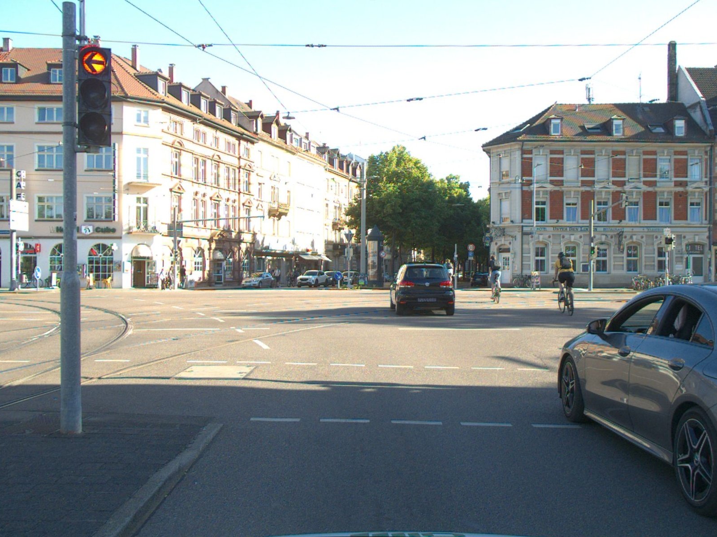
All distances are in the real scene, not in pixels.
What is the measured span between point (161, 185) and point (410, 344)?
48902 mm

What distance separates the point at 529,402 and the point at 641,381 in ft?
8.81

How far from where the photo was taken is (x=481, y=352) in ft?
40.9

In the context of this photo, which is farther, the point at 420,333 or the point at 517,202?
the point at 517,202

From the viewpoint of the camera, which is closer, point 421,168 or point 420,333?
point 420,333

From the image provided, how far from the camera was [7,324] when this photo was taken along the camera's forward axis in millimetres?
17381

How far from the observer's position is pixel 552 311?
23.0 meters

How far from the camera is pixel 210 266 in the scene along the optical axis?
67622mm

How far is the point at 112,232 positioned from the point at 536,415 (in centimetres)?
5436

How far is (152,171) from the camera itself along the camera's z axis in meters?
58.6

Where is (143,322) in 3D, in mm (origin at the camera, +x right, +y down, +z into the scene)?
(-5370, 1298, 18126)

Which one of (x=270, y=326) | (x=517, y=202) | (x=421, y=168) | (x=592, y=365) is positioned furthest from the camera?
(x=421, y=168)

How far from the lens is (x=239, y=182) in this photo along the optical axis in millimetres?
73468

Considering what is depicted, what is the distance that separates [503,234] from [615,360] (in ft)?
176

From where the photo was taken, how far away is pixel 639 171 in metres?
57.9

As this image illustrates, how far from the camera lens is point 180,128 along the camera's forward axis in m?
62.6

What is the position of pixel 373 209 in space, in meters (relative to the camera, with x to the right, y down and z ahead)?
(1.49, -5.37, 68.49)

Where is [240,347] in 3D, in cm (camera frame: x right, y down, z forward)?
(-204, 131, 1258)

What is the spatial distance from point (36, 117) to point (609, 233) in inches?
1824

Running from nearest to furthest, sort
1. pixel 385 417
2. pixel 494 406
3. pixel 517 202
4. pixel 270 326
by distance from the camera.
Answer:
pixel 385 417 < pixel 494 406 < pixel 270 326 < pixel 517 202

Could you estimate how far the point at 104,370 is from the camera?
32.2 ft

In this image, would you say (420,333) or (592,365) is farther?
(420,333)

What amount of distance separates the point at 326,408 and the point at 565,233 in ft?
174
